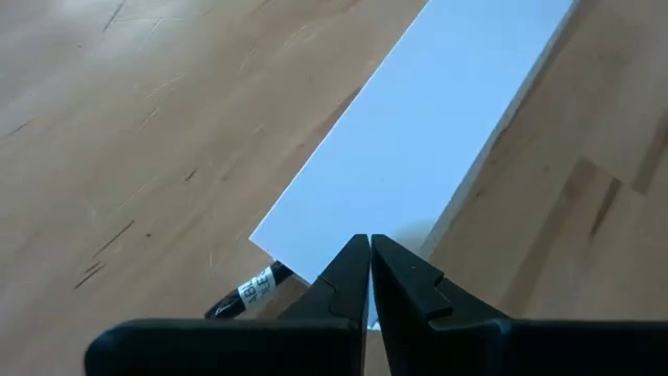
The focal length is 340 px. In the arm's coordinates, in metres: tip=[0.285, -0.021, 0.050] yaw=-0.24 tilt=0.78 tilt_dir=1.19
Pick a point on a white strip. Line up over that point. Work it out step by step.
White strip: pixel (438, 136)
Spot straight below the gripper: (341, 281)
Error right in the image ≈ 0.031 m
Error up in the image ≈ 0.047 m
Image right, in the arm's axes = (cos(yaw), sin(yaw)) = (cos(-0.24), sin(-0.24)) = (0.971, -0.238)
Image up, in the arm's axes = (-sin(yaw), cos(yaw)) = (0.238, 0.971)
Move = error right × image right + error up × image up = 0.031 × (0.971, -0.238) + 0.047 × (0.238, 0.971) = (0.041, 0.038) m
Goal = tip + move = (0.285, -0.021) + (0.041, 0.038) = (0.326, 0.017) m
Distance to move = √(0.041² + 0.038²) = 0.056 m
Lined up already (within 0.02 m)? 0.056 ≥ 0.02, so no
